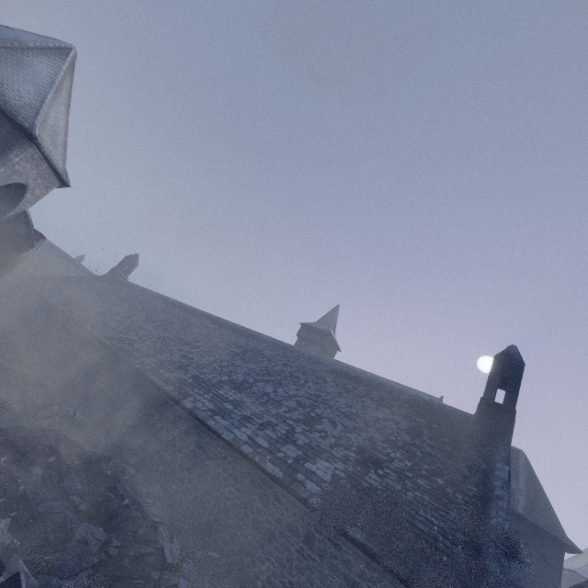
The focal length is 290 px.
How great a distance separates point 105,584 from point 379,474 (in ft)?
25.4

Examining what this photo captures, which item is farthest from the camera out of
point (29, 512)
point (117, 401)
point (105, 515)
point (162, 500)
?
point (117, 401)

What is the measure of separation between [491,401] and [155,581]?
44.8 ft

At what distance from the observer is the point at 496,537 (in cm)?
760

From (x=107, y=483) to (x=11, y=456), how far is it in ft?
8.12

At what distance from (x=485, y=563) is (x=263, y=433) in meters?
7.23

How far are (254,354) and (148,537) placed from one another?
12.1m

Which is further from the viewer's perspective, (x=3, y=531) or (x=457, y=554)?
(x=457, y=554)

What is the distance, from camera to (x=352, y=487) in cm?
871

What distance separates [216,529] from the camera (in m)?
9.22

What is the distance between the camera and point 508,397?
13.0 m

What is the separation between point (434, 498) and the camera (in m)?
9.02

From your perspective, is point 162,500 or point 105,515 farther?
point 162,500

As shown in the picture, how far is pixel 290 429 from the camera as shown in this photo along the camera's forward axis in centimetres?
1161

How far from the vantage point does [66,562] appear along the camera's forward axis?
16.9 ft

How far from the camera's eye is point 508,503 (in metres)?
8.82

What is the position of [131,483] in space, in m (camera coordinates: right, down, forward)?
(-5.07, 5.93, 9.19)

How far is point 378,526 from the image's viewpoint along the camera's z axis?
748 centimetres

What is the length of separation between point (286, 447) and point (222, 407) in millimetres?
3512

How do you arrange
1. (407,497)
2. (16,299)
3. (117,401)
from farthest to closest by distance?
(16,299) → (117,401) → (407,497)

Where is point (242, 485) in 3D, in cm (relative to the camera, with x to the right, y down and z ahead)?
(-172, 633, 972)

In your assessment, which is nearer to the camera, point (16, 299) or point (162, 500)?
point (162, 500)

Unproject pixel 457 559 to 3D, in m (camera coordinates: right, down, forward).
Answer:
(3.89, 6.33, 7.02)
